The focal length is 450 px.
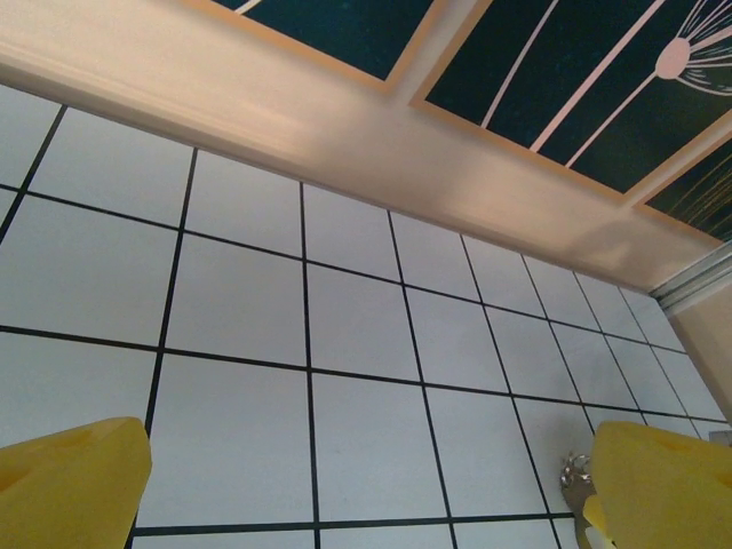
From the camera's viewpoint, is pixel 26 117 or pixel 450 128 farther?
pixel 450 128

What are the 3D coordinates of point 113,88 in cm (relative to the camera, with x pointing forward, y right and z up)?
(37.1, -20.7, 15.6)

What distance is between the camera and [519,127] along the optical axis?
45.8 cm

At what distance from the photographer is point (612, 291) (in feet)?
2.116

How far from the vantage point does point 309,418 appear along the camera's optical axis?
0.301 meters

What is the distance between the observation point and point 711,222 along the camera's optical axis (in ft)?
2.067

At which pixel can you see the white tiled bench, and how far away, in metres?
(366, 343), 0.363 metres

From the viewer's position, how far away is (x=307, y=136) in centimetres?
43.4

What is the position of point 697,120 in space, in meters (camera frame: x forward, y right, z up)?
(0.479, 0.357, 0.167)

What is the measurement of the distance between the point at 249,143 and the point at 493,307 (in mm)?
297

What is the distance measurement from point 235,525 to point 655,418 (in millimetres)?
483

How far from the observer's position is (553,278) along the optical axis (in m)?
0.578

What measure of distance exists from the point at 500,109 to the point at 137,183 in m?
0.332

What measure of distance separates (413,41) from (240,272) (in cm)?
23.7

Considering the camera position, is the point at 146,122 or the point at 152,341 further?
the point at 146,122

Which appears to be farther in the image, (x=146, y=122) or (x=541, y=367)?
(x=541, y=367)

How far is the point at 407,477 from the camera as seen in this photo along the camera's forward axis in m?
0.312

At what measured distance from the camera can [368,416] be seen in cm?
32.5
